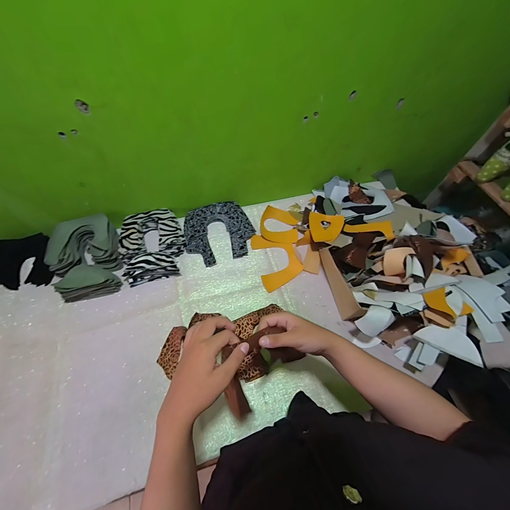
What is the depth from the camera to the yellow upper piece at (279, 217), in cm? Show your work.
Edge pixels: (260, 222), (298, 222)
Actual size parallel to the image plane: about 11.5 cm
Size in pixels = 298 - 260 = 38 px
Focal length: about 240 px
Depth = focal length * actual size / size in pixels = 240 * 11.5 / 38 = 72.6 cm
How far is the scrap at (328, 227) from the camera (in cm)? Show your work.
Edge pixels: (308, 223), (344, 223)
Actual size parallel to the image plane: about 9.9 cm
Size in pixels = 344 - 308 = 36 px
Depth = focal length * actual size / size in pixels = 240 * 9.9 / 36 = 66.0 cm
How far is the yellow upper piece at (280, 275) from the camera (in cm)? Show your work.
Edge pixels: (255, 234), (281, 287)
Actual size parallel to the image plane: about 16.3 cm
Size in pixels = sqrt((281 - 255)^2 + (287 - 234)^2) = 59 px
Depth = focal length * actual size / size in pixels = 240 * 16.3 / 59 = 66.3 cm
